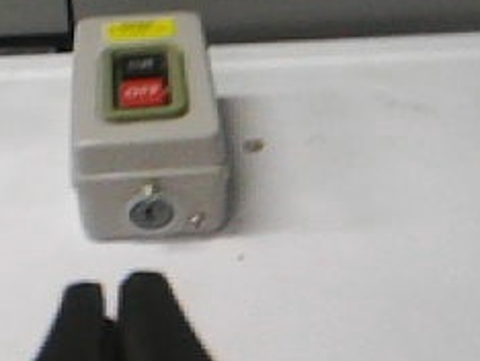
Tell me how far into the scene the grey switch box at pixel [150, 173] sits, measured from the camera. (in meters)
0.386 m
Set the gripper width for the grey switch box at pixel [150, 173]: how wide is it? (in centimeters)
5.7 cm
